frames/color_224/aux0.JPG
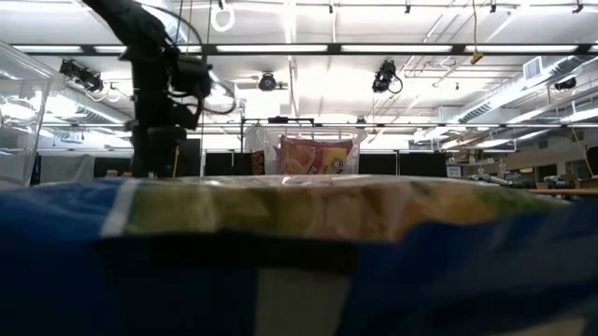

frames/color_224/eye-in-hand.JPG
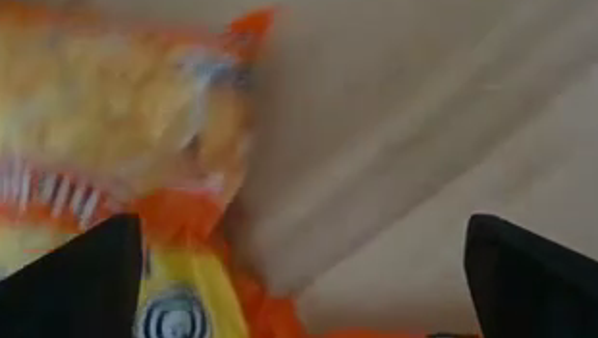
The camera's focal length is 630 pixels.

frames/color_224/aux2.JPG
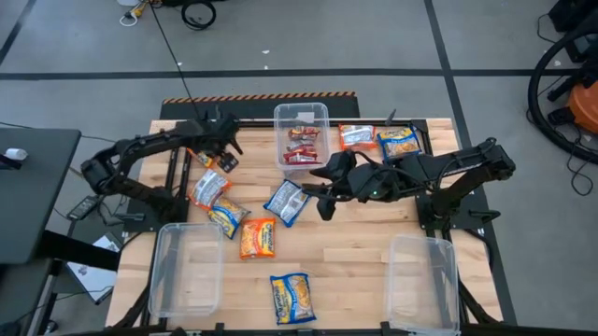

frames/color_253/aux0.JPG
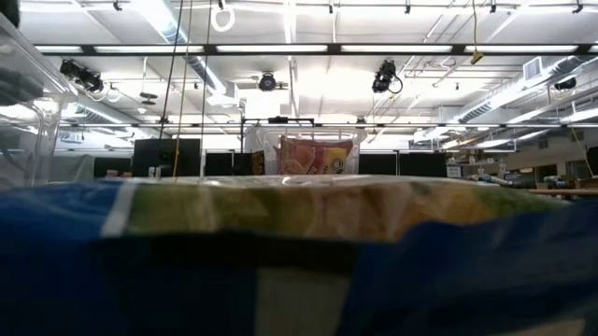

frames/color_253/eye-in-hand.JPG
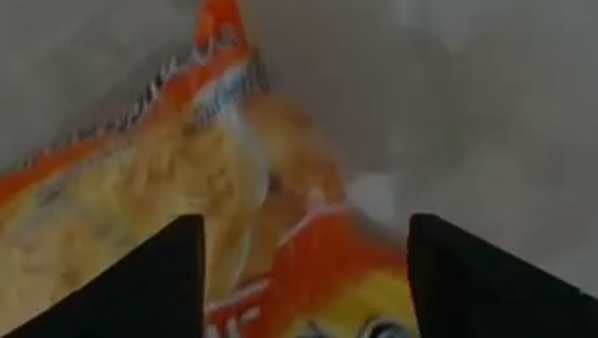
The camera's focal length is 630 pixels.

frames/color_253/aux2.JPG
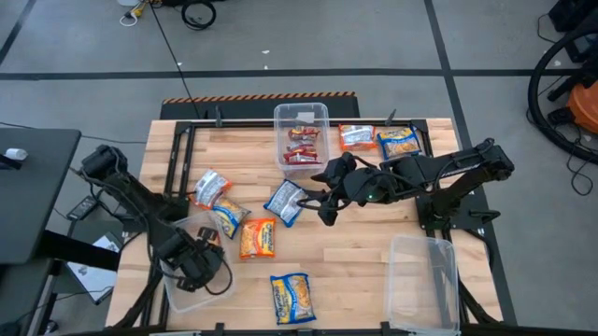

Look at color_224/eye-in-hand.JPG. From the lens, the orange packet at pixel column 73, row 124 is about 0.164 m away.
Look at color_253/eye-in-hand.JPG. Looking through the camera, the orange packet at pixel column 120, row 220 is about 0.137 m away.
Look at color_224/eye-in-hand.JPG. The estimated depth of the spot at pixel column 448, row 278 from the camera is 0.188 m.
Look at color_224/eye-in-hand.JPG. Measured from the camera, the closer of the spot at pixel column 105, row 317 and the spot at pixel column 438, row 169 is the spot at pixel column 105, row 317.
